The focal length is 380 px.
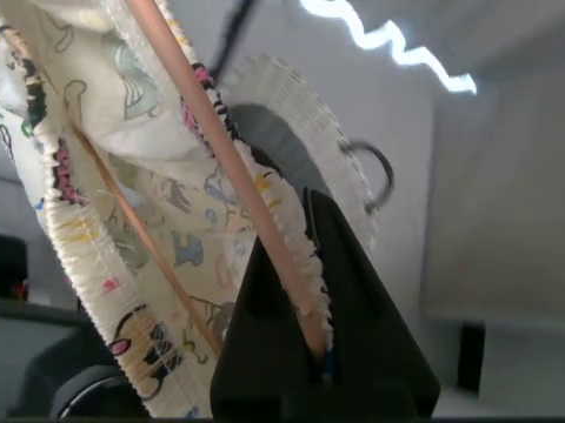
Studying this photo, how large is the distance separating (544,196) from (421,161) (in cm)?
46.9

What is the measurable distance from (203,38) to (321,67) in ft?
1.38

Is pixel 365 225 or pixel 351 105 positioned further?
pixel 351 105

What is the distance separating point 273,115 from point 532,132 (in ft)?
2.68

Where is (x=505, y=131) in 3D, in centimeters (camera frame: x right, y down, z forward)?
(71.1, -25.7, 123.7)

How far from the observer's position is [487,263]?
1.15 m

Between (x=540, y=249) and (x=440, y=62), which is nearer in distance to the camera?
(x=540, y=249)

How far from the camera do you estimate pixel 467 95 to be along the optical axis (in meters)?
1.42

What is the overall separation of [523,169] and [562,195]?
0.476 feet

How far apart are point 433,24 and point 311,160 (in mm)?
801

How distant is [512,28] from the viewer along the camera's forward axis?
1.24 m

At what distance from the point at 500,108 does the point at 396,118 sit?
33.8 cm

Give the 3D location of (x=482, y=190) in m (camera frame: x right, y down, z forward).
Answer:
(0.639, -0.066, 1.244)

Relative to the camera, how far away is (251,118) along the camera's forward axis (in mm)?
866

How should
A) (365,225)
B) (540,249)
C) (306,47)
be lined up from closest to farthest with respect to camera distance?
(365,225) < (540,249) < (306,47)

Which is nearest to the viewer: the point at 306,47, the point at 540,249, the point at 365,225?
the point at 365,225

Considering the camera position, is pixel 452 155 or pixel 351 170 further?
pixel 452 155

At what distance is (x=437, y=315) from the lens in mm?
1245

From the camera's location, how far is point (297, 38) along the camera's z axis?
1.31 meters

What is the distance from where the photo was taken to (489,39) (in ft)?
4.28

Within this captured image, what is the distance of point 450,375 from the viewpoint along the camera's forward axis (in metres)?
1.44

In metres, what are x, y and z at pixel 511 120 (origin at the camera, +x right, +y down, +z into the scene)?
(0.725, -0.289, 1.229)

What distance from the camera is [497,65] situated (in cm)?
135.4
